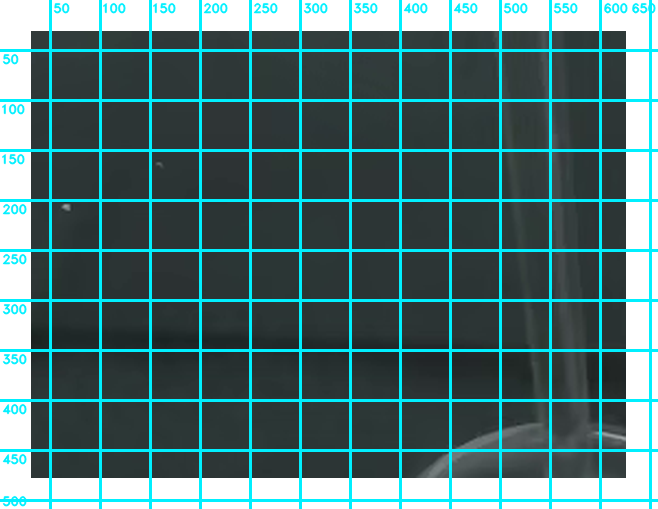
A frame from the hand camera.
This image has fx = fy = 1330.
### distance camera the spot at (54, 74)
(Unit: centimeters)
about 55.7cm

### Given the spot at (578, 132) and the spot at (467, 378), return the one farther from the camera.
the spot at (578, 132)

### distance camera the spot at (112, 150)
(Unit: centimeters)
about 50.9cm

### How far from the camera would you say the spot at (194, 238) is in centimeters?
about 46.2cm

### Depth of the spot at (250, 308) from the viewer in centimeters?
about 43.2cm

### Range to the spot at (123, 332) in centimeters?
about 43.0cm

